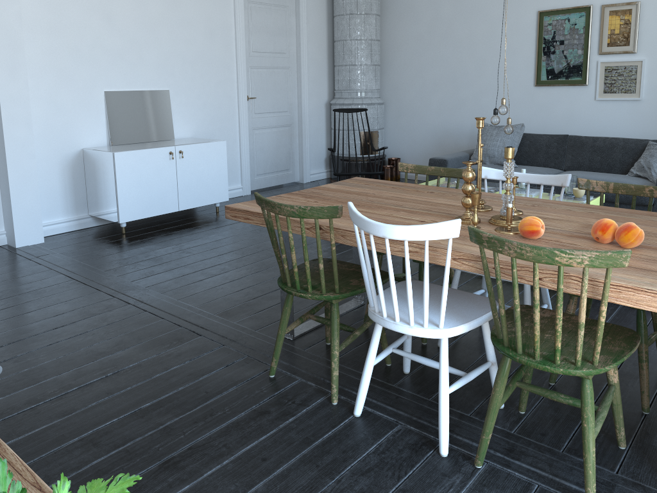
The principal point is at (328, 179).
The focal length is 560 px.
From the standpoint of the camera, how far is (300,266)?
262 cm

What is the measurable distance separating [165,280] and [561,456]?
2.65 m

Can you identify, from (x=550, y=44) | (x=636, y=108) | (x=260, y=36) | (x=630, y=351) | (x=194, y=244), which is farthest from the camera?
(x=260, y=36)

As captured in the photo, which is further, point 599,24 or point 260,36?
point 260,36

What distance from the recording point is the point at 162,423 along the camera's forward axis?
2.17 metres

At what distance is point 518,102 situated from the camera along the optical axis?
649 centimetres

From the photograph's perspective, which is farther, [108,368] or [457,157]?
[457,157]

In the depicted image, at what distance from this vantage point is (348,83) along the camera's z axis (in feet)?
23.8

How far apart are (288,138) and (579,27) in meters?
3.55

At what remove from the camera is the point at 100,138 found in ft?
17.2

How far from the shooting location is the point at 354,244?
7.11 feet

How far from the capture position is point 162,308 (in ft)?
10.7

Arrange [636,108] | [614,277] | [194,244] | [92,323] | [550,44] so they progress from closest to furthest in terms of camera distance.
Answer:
[614,277] → [92,323] → [194,244] → [636,108] → [550,44]

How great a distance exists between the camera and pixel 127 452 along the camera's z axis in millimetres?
1994

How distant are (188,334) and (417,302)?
135 centimetres

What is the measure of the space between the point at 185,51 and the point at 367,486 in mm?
4916

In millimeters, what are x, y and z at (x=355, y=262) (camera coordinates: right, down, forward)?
(155, 485, 3299)

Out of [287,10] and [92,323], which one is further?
[287,10]

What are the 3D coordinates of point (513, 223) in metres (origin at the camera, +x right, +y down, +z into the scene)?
(0.72, 0.17, 2.21)

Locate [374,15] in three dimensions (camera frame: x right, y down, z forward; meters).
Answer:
(0.58, -2.08, 7.18)

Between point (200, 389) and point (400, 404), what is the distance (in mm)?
846

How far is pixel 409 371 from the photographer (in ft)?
8.22

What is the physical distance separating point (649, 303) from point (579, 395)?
3.20 feet
